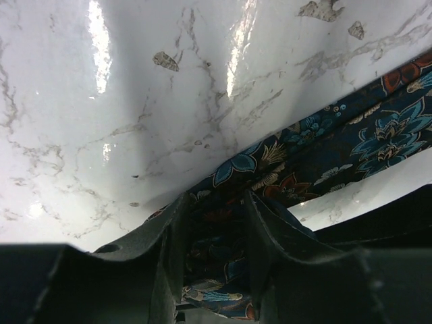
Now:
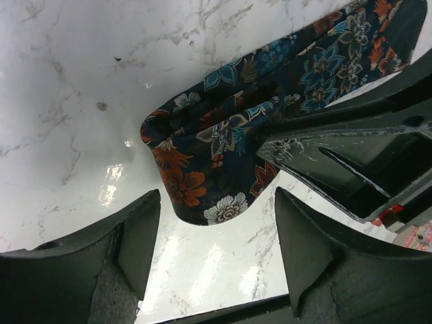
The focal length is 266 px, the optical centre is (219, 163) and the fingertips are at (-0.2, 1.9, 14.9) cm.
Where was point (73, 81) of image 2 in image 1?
[106, 196]
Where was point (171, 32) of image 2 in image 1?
[181, 144]
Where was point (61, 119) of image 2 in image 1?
[107, 216]
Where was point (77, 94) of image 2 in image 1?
[112, 202]
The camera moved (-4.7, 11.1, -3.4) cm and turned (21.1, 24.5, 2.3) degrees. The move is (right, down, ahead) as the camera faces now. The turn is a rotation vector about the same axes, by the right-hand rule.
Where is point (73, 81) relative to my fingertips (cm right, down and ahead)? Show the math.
In image 1: (106, 196)
Lens distortion: small
Without the rotation = (106, 196) rotated by (-21.1, -24.5, -2.3) degrees = (-108, 357)
Parallax in y = 357 - 81 = 276 px
Pixels from centre = 357 - 163 = 194 px
Depth = (focal length × move down - pixels from centre × move ahead) / parallax = (266 × 11.1 - 194 × (-3.4)) / 276 = (2952.6 - (-659.6)) / 276 = 3612.2 / 276 = 13.1 cm
Right of the camera = (x - centre x) × depth / focal length = (73 - 219) × 13.1 / 266 = -7.2 cm
Down from the camera = (y - centre y) × depth / focal length = (81 - 163) × 13.1 / 266 = -4.0 cm
Offset = (right, down, depth) - fingertips = (-7.2, -4.0, 13.1) - (-0.2, 1.9, 14.9) = (-7.0, -5.9, -1.8) cm
Is that point where the fingertips would close? no
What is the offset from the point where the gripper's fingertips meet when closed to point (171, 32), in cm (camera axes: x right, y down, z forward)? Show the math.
In image 1: (181, 144)
Lens distortion: small
Without the rotation = (181, 144) rotated by (-21.1, -24.5, -2.3) degrees = (43, 257)
Parallax in y = 257 - 32 = 225 px
Pixels from centre = 257 - 163 = 94 px
Depth = (focal length × move down - pixels from centre × move ahead) / parallax = (266 × 11.1 - 94 × (-3.4)) / 225 = (2952.6 - (-319.6)) / 225 = 3272.2 / 225 = 14.5 cm
Right of the camera = (x - centre x) × depth / focal length = (171 - 219) × 14.5 / 266 = -2.6 cm
Down from the camera = (y - centre y) × depth / focal length = (32 - 163) × 14.5 / 266 = -7.1 cm
Offset = (right, down, depth) - fingertips = (-2.6, -7.1, 14.5) - (-0.2, 1.9, 14.9) = (-2.4, -9.0, -0.4) cm
Is that point where the fingertips would close? no
